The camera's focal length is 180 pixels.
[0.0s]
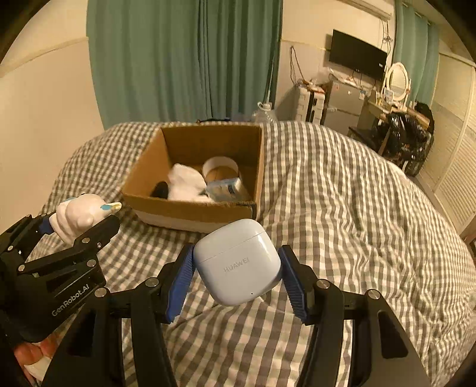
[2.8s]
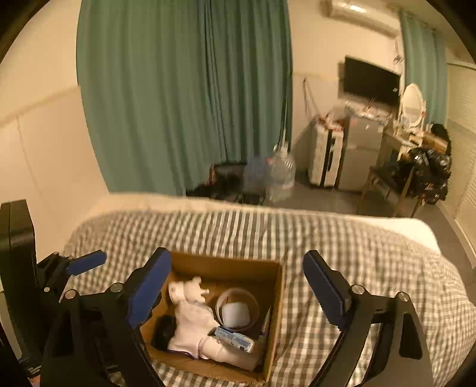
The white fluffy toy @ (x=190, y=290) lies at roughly 303mm from the camera.
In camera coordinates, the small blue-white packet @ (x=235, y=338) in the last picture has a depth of 211mm.
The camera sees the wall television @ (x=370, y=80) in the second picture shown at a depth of 1225mm.
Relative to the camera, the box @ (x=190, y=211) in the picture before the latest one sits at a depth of 253mm.
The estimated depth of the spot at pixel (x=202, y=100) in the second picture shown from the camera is 1752mm.
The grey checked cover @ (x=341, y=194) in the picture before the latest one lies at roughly 330mm from the camera.
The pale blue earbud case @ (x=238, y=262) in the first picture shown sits 103mm from the camera.
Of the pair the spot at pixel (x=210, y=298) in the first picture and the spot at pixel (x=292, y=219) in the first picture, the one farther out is the spot at pixel (x=292, y=219) in the first picture.
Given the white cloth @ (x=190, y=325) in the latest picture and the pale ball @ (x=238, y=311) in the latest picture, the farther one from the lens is the pale ball.
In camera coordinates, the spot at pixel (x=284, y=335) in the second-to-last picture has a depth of 134mm.
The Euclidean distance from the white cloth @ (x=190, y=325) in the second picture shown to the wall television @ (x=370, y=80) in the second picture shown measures 2288mm.
